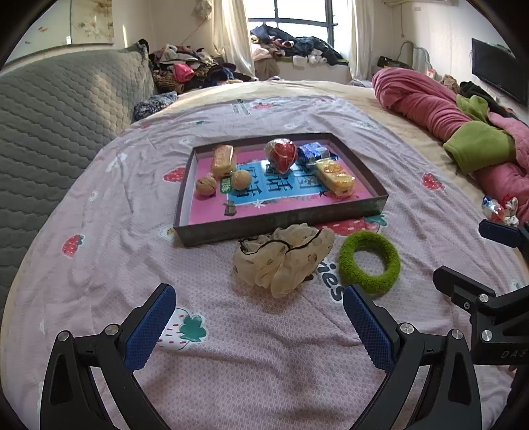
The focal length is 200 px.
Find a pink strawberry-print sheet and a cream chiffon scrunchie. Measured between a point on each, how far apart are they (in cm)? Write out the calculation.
Pink strawberry-print sheet: pixel (261, 360), depth ≈ 15.2 cm
Cream chiffon scrunchie: pixel (278, 262), depth ≈ 17.9 cm
Difference in the image plane ≈ 8.8 cm
Depth difference = 17.9 - 15.2 = 2.7 cm
Distance = sqrt(difference in the image plane^2 + depth difference^2) = sqrt(8.8^2 + 2.7^2) = 9.2 cm
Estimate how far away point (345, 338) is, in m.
0.156
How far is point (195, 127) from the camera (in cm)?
53.5
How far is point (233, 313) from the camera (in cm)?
18.8
